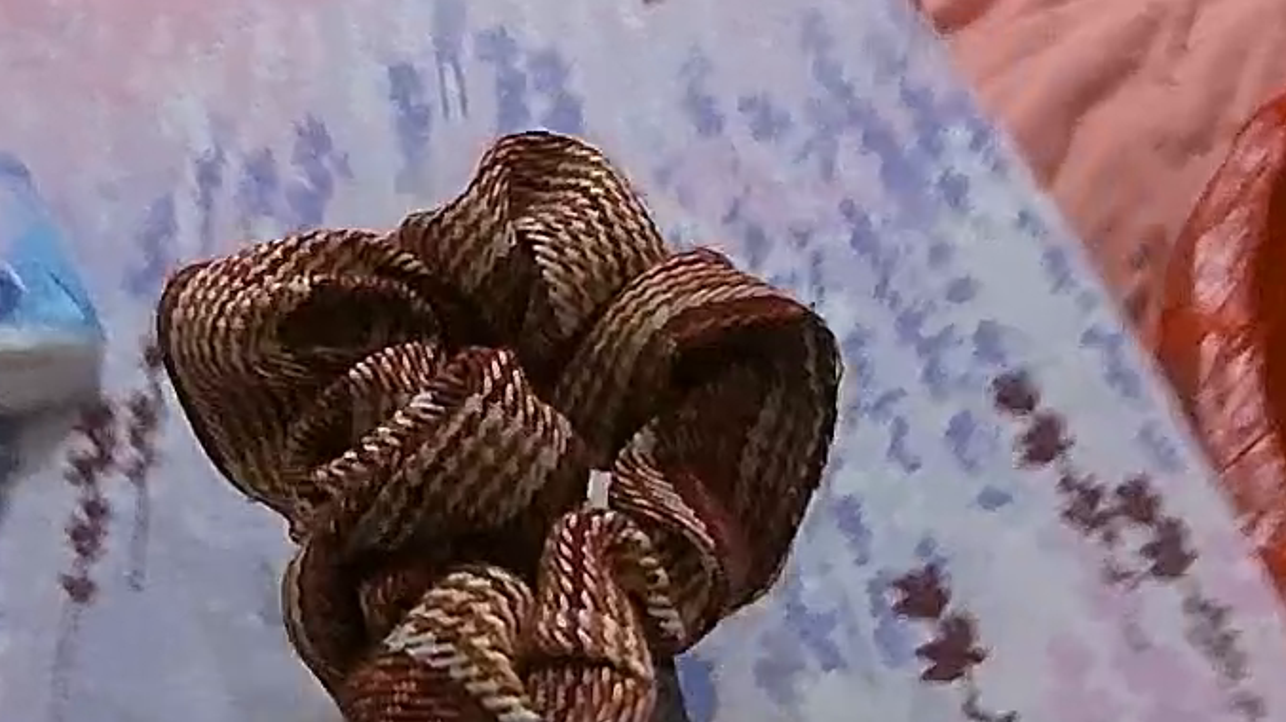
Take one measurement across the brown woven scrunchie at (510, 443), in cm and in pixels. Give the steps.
Actual size ≈ 6.1 cm
Edge pixels: (292, 646), (834, 436)
Size in the image = √((834 - 292)² + (646 - 436)²) = 581 px
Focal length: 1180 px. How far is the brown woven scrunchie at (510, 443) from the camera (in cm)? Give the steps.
Depth = focal length × actual size / size in the image = 1180 × 6.1 / 581 = 12.4 cm
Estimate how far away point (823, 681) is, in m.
0.151
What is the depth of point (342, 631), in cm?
11.3
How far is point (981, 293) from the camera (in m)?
0.194
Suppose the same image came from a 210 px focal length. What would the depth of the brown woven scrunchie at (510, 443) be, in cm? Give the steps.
Depth = focal length × actual size / size in the image = 210 × 6.1 / 581 = 2.2 cm
